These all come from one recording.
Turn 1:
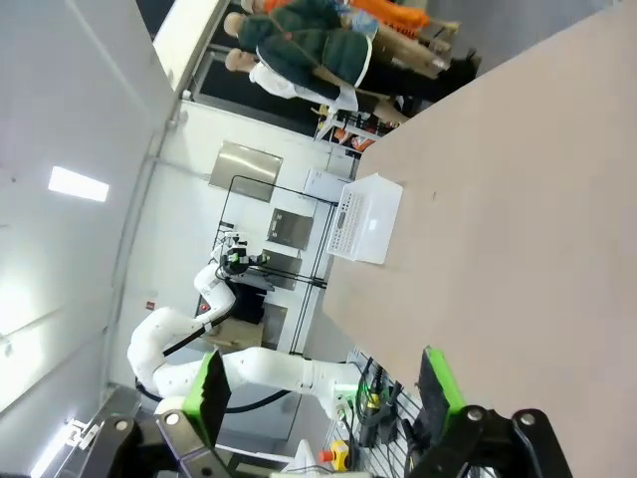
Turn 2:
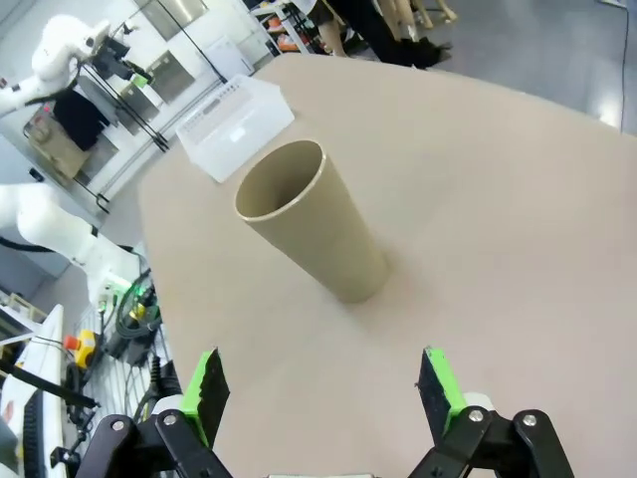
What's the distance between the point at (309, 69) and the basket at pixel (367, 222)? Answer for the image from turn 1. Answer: 151 cm
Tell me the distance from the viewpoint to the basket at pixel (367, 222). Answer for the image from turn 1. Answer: 81 cm
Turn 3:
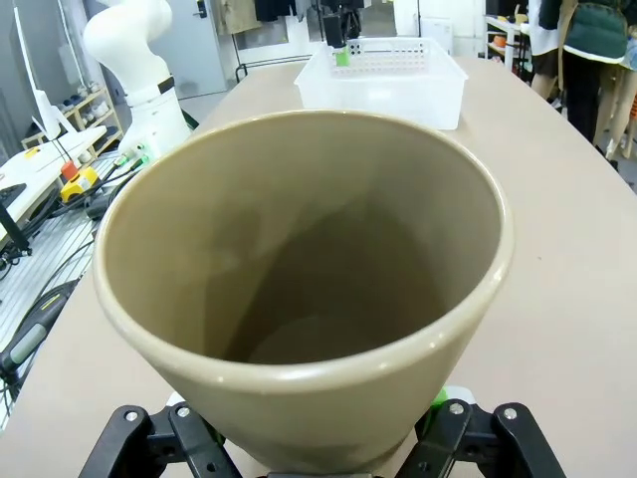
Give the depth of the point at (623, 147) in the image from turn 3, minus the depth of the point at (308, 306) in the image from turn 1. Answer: -251 cm
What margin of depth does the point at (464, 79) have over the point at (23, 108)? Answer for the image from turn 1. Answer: 83 cm
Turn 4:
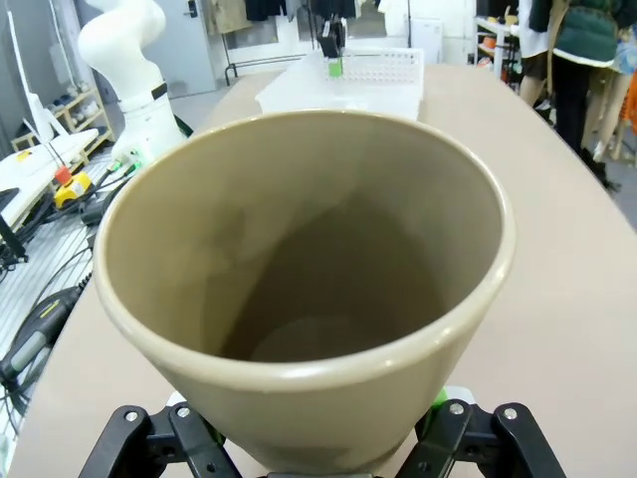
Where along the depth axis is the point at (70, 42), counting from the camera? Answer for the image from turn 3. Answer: 223 cm
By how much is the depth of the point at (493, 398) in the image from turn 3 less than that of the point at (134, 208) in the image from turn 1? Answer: 354 cm
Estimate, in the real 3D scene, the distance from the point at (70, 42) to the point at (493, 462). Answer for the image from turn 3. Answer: 363 cm
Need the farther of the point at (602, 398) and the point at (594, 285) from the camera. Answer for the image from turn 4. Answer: the point at (594, 285)
